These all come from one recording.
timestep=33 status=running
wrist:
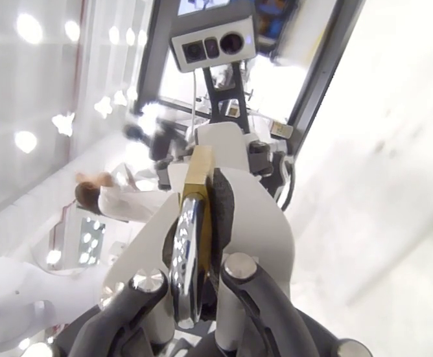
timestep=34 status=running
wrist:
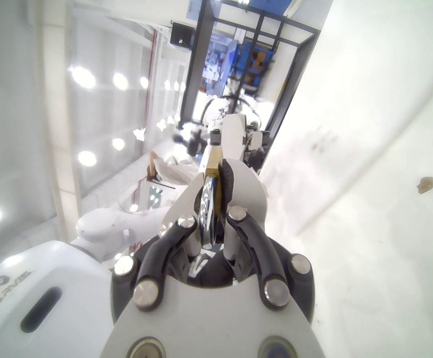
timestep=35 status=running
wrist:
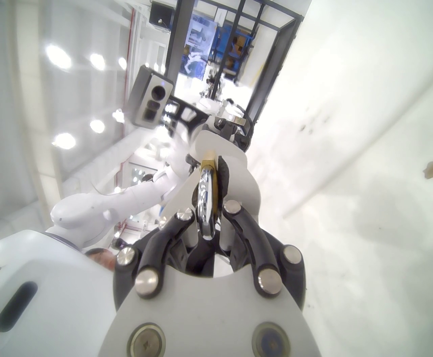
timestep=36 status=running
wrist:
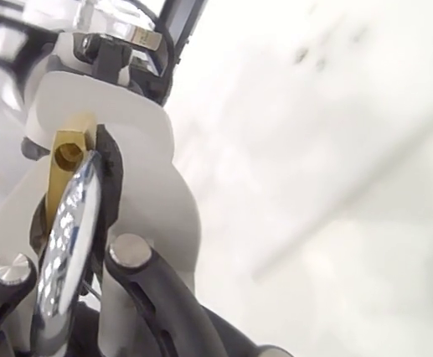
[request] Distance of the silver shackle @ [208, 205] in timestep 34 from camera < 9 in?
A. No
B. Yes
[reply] B
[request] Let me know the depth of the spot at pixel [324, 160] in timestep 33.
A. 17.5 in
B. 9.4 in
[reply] A
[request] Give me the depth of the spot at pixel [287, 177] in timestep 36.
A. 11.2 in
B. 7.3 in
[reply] A
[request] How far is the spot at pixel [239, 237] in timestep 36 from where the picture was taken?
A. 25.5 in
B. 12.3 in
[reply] B
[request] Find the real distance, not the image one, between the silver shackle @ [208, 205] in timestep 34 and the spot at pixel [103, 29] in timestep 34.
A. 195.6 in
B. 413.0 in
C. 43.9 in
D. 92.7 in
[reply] A
